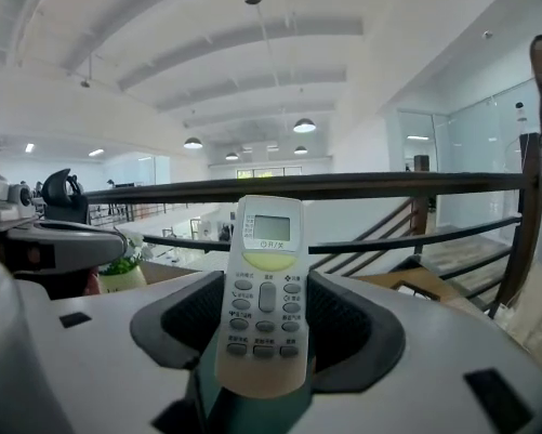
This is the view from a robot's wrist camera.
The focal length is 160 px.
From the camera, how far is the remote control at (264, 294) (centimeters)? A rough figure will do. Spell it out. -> twelve centimetres
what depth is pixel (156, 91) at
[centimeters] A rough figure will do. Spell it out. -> two hundred ninety-seven centimetres
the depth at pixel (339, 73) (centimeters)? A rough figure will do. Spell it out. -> two hundred ninety-nine centimetres
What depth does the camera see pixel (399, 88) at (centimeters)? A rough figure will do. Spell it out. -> one hundred forty-three centimetres
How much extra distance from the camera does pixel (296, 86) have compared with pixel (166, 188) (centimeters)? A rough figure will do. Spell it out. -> two hundred eighty-seven centimetres
